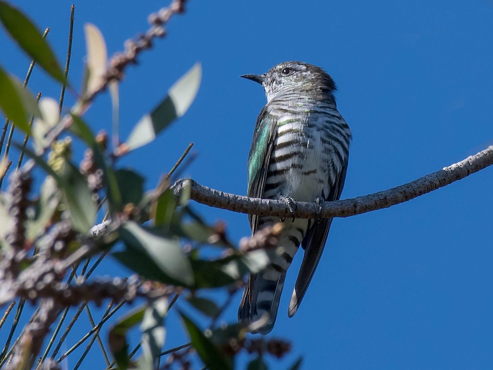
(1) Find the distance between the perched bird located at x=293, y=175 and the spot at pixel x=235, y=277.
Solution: 28.6 centimetres
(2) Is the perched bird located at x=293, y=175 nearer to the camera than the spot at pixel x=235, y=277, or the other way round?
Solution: the spot at pixel x=235, y=277
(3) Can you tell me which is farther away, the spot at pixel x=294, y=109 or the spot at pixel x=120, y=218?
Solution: the spot at pixel x=294, y=109
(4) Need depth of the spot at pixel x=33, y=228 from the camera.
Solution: 29.5 centimetres
